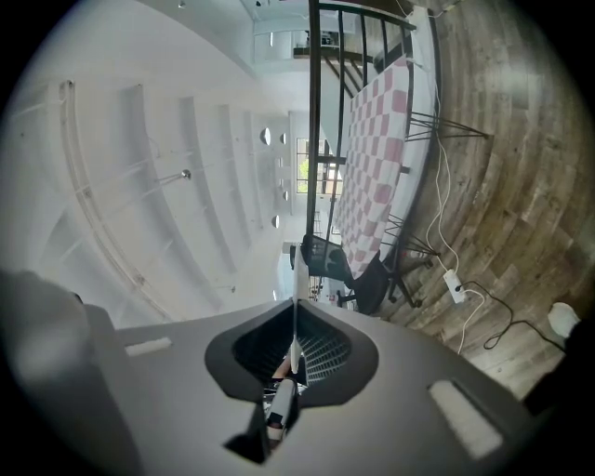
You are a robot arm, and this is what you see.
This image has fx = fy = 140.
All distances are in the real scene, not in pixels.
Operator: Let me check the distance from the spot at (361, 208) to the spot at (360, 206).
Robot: 1.5 centimetres.
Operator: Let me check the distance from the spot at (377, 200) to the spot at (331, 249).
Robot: 87.8 centimetres.
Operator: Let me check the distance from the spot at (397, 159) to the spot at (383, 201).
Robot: 18.3 centimetres.
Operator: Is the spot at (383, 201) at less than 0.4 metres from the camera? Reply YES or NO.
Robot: NO.
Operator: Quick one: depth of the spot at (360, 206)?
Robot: 74.2 centimetres.
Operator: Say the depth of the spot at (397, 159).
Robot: 43.9 centimetres.
